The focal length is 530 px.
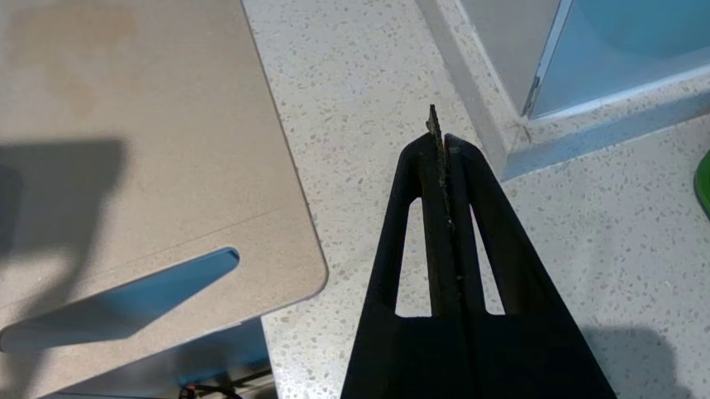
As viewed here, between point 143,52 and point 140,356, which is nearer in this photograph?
point 140,356

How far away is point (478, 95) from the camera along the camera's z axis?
33.3cm

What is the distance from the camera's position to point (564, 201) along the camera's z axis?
34.2cm

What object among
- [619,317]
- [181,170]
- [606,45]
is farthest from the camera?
[181,170]

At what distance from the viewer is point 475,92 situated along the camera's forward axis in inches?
13.31

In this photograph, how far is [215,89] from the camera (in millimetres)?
395

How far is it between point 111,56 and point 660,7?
0.376 metres

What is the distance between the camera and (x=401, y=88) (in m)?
0.385

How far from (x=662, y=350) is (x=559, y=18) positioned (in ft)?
0.668

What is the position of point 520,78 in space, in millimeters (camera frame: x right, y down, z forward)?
(94, -69, 294)

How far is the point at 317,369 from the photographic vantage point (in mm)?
319

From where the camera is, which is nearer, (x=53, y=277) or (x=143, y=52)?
(x=53, y=277)

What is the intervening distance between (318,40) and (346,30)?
0.023 m

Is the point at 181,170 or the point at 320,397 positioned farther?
the point at 181,170

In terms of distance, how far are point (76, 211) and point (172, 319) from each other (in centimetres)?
10.4

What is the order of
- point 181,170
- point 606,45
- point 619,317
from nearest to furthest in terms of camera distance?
point 606,45, point 619,317, point 181,170

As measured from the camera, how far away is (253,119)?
0.383 metres

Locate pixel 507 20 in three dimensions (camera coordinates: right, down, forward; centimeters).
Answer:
(8.4, -9.9, 28.3)

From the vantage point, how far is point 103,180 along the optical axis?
0.373 metres

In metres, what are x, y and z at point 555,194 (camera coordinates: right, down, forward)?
(0.132, -0.003, 0.345)

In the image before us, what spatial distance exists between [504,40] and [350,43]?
14.4 centimetres

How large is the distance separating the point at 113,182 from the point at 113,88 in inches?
3.07

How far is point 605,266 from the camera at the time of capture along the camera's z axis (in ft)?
1.062
